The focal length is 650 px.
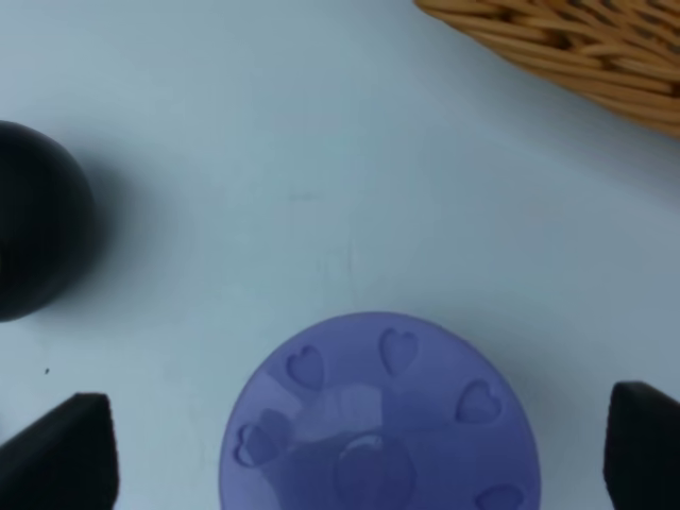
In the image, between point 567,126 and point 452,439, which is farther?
point 567,126

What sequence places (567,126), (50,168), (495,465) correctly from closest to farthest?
(495,465), (50,168), (567,126)

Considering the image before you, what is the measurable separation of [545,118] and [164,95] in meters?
0.14

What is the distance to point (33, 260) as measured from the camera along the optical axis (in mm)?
189

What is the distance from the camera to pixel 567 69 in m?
0.16

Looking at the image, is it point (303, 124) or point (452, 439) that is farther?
point (303, 124)

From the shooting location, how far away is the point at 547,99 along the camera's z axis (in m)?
0.23

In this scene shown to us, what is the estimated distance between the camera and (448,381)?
0.514 feet

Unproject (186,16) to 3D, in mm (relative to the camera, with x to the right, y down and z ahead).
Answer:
(-58, -90, 243)

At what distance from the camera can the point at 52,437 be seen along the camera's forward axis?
0.10 m

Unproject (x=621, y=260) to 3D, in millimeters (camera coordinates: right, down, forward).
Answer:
(92, 1, 214)

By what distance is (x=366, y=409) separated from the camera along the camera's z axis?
0.514 ft

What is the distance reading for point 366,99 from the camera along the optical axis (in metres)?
0.23

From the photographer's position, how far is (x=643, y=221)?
0.22 metres

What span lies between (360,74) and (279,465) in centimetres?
14.0

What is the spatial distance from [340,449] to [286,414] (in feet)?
0.05

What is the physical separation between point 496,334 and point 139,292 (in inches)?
4.82

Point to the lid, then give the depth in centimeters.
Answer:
(377, 420), 15.6 centimeters
